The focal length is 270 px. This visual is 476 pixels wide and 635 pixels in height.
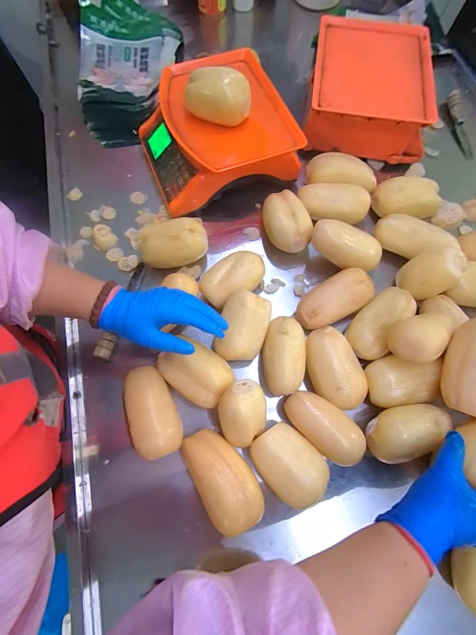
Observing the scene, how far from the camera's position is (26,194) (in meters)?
0.861

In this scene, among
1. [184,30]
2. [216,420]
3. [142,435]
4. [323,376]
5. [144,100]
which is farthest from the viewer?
[184,30]

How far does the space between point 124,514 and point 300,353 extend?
512mm

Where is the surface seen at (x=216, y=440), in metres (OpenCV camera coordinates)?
(-0.032, 0.180, 0.396)

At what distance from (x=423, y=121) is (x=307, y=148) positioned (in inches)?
8.76

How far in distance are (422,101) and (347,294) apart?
0.464 m

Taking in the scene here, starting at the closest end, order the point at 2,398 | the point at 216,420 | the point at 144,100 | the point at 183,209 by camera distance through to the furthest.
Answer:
the point at 2,398 < the point at 216,420 < the point at 183,209 < the point at 144,100

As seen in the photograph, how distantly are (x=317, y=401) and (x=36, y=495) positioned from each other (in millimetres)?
344

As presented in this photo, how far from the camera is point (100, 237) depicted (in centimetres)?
53.4

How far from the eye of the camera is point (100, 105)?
24.60 inches

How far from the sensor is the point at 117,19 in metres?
0.696

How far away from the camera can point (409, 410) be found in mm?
395

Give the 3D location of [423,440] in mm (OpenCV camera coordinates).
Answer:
(252, 167, 369)

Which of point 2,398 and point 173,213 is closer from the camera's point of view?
point 2,398

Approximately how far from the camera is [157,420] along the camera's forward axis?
39.5 cm

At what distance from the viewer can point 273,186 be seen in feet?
1.946

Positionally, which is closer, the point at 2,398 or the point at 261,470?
the point at 2,398

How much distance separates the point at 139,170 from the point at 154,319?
0.454 m

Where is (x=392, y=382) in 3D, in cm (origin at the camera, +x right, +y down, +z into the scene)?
(23.7, 9.9, 41.5)

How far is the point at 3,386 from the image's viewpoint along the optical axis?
0.207 metres

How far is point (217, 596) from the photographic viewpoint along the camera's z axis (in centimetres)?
21.0

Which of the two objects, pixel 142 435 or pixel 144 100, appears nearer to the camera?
pixel 142 435

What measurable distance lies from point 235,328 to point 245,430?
0.149 metres
